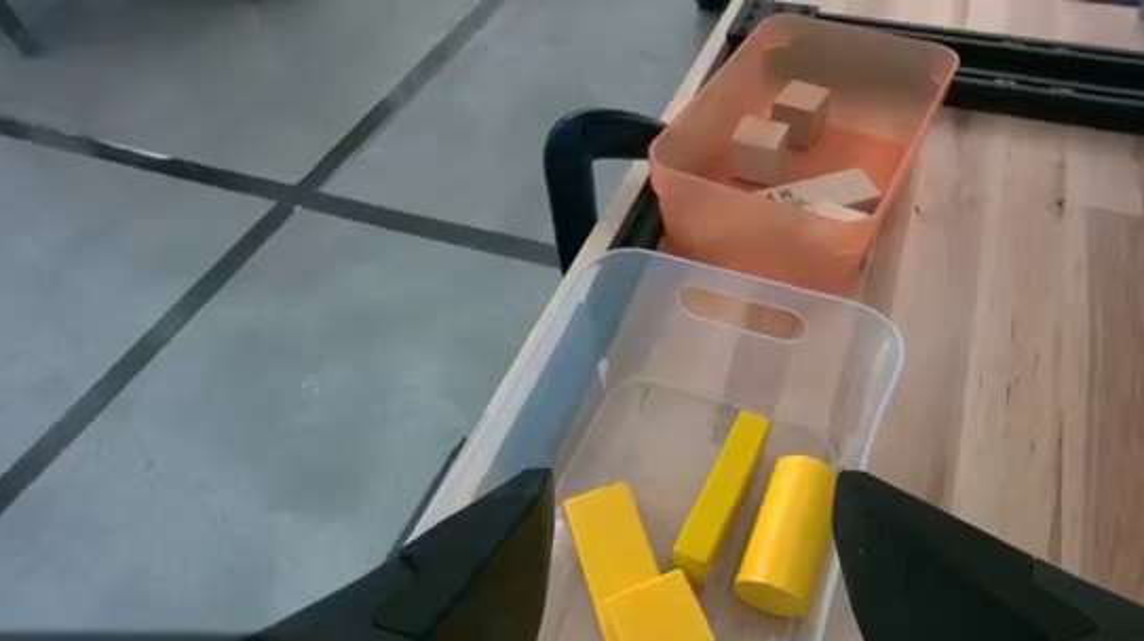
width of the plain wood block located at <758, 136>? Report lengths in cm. About 3.5 cm across.
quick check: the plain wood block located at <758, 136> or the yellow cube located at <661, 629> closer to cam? The yellow cube is closest.
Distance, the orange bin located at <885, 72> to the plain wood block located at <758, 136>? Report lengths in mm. Approximately 98 mm.
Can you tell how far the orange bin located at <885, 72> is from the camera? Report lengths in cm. It's 44.8 cm away.
